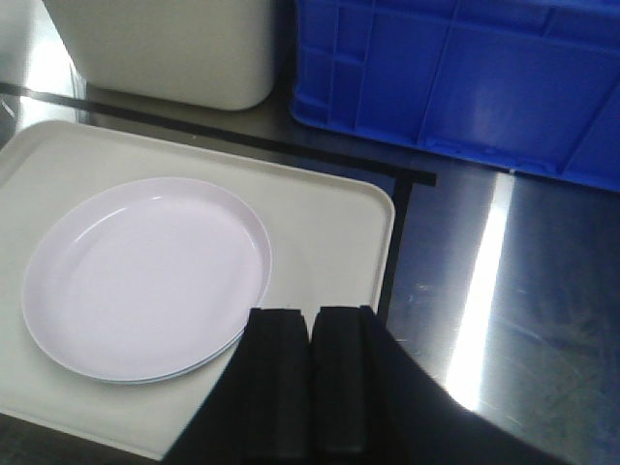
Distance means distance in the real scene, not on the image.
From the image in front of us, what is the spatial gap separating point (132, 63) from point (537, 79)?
38.3cm

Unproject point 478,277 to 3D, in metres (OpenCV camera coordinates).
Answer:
(0.140, 0.050, 0.397)

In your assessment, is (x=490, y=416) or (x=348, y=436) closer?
(x=348, y=436)

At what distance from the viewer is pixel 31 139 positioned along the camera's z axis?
482 mm

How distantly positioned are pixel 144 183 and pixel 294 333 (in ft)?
1.178

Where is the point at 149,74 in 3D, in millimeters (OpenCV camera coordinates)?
(-165, -149, 499)

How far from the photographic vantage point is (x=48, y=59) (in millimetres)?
575

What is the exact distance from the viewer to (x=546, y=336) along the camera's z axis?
1.200 feet

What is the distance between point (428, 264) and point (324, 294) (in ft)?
0.308

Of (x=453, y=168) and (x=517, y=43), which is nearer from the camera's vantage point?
(x=517, y=43)

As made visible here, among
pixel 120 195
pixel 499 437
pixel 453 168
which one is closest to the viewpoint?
pixel 499 437

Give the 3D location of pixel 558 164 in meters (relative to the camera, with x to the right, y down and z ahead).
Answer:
(0.235, -0.051, 0.454)

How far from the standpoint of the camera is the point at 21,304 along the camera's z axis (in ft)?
1.124

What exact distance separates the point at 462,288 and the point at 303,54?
0.832ft

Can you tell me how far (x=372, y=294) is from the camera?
383mm

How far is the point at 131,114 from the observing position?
51.5cm

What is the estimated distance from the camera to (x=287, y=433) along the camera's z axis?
76 mm

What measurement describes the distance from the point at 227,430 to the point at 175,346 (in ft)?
0.964

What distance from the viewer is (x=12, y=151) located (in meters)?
0.467

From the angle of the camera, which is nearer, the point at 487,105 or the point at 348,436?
the point at 348,436

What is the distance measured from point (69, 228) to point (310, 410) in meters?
0.373

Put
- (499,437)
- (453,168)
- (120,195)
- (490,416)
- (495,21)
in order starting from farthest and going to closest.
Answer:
(453,168), (120,195), (495,21), (490,416), (499,437)

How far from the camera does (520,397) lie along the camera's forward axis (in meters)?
0.338
